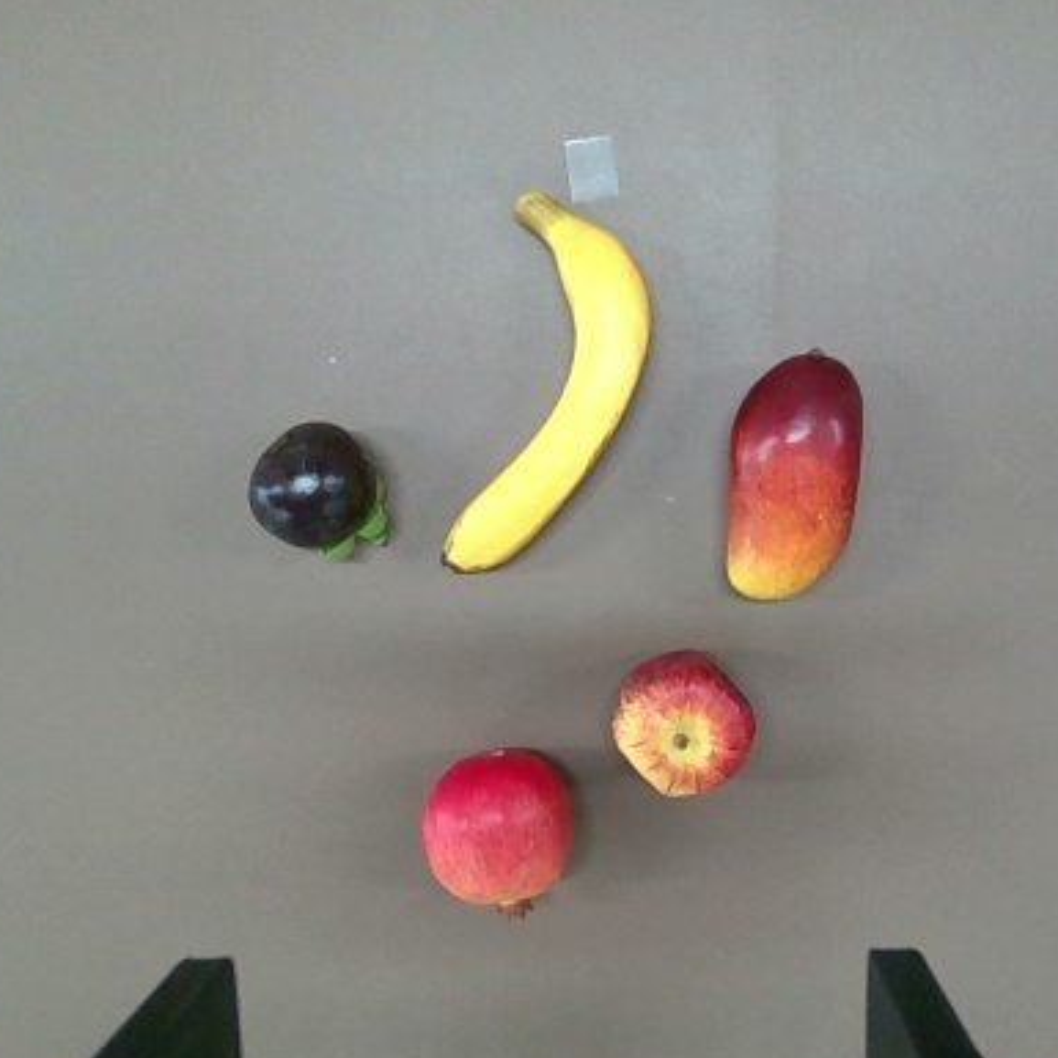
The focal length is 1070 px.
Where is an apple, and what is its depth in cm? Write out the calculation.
Location: (682, 726)
Edges: (632, 672), (733, 773)
Size in the image = √((733 − 632)² + (773 − 672)²) = 143 px
True size ≈ 6.8 cm
Depth = focal length × true size ÷ size in the image = 1070 × 6.8 ÷ 143 = 50.9 cm
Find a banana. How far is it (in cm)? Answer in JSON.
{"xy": [512, 509], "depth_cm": 52.2}
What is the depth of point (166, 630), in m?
0.572
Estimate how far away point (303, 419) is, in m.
0.550
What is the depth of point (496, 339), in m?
0.540
